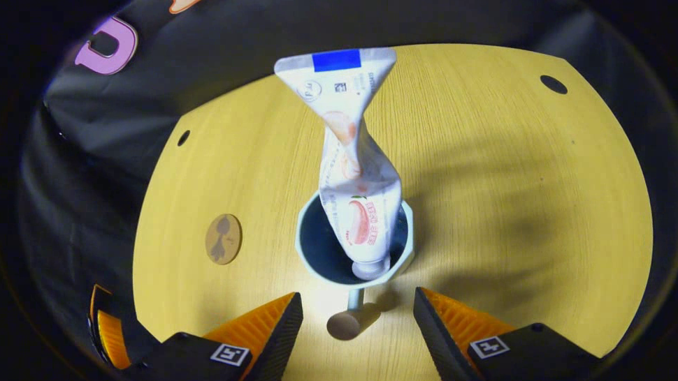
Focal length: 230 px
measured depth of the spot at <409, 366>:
0.15 meters.
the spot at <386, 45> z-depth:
0.35 meters.
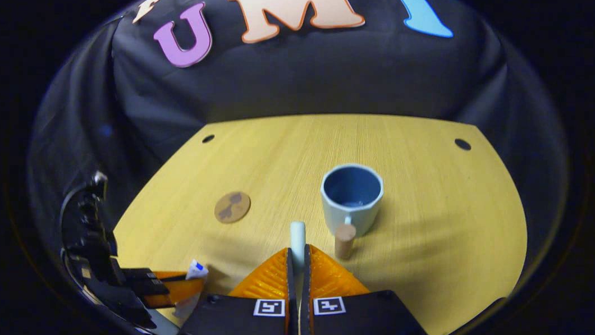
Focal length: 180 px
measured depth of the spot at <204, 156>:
0.52 meters.
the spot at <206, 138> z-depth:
0.64 meters.
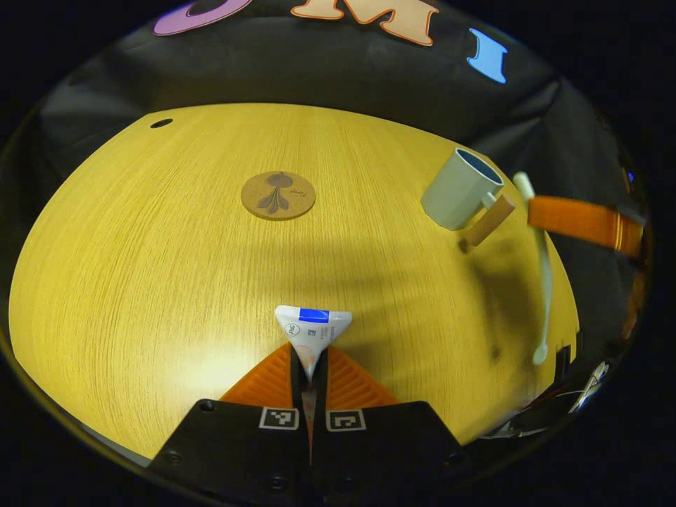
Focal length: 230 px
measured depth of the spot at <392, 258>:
0.20 meters.
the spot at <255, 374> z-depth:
0.09 meters.
